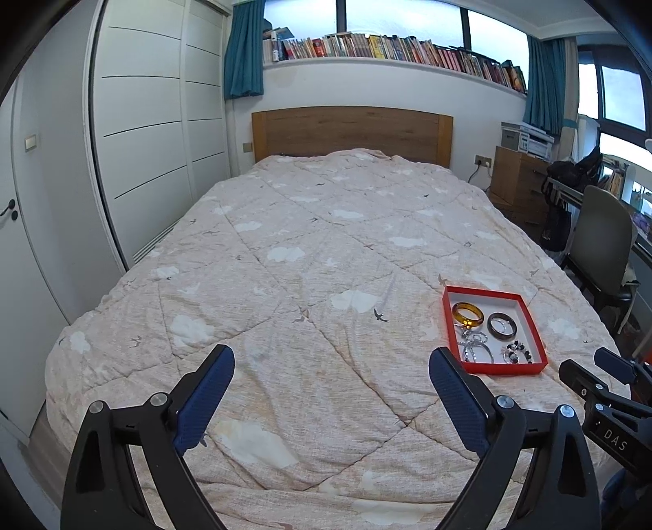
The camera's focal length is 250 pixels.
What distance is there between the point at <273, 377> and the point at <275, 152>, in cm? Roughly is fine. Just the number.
184
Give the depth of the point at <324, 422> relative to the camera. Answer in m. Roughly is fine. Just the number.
0.32
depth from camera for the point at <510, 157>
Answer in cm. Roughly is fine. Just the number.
139
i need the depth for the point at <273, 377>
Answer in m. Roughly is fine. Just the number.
0.38
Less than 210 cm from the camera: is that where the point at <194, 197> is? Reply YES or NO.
YES
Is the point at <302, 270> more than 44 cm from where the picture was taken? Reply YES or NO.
YES
